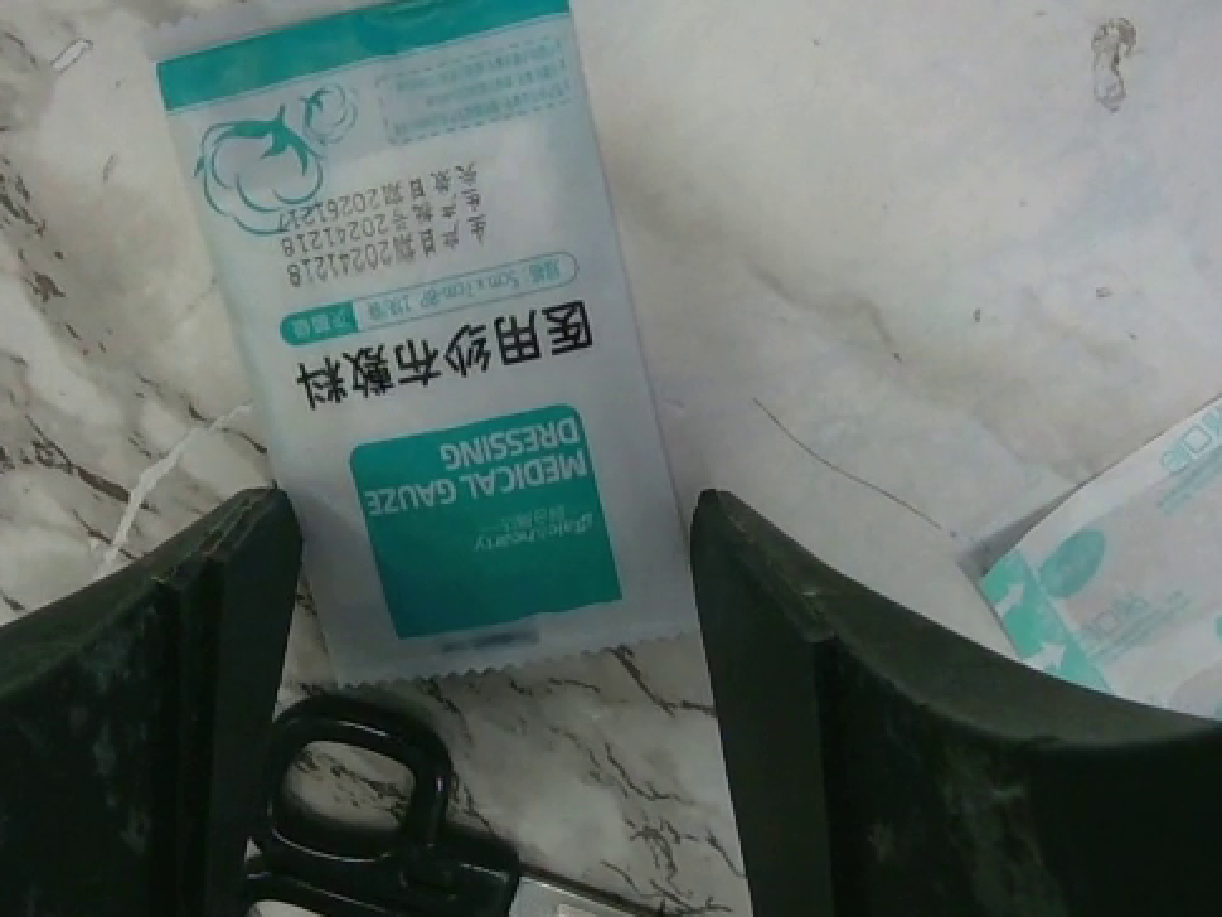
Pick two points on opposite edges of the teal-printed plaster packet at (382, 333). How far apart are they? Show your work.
Physical size ≈ 5.8 cm
Edges: (247, 363), (624, 282)
Size in pixels = √((624 - 247)² + (363 - 282)²) = 386 px
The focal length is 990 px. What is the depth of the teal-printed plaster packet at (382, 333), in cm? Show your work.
Distance = focal length × physical size / size in pixels = 990 × 5.8 / 386 = 14.9 cm
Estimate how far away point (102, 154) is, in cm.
14.4
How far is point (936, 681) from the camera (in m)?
0.08
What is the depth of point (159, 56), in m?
0.14
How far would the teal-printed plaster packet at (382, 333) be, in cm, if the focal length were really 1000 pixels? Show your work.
Distance = focal length × physical size / size in pixels = 1000 × 5.8 / 386 = 15.0 cm
